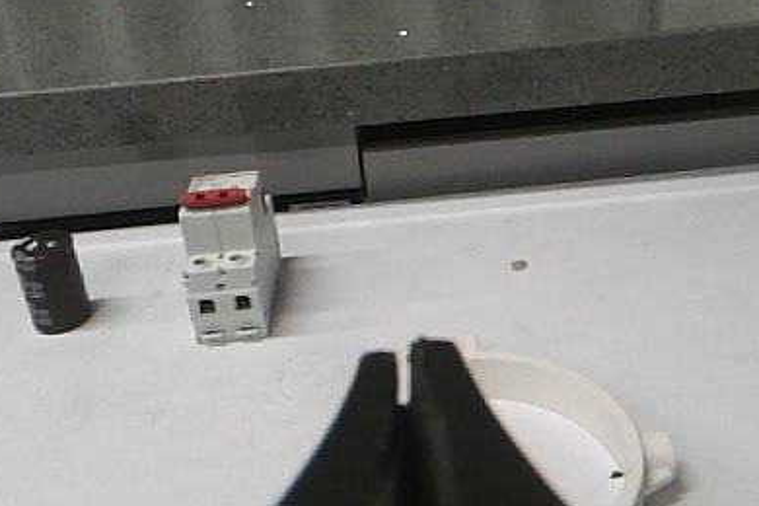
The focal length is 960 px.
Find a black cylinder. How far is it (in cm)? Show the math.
Pixel: (45, 259)
Edges: (36, 234), (68, 330)
Apparent size = √((68 - 36)² + (330 - 234)²) = 101 px
Actual size ≈ 5.3 cm
Distance from the camera = focal length · actual size / apparent size = 960 · 5.3 / 101 = 50.4 cm
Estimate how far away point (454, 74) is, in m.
0.548
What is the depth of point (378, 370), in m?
0.106
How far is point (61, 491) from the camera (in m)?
0.392
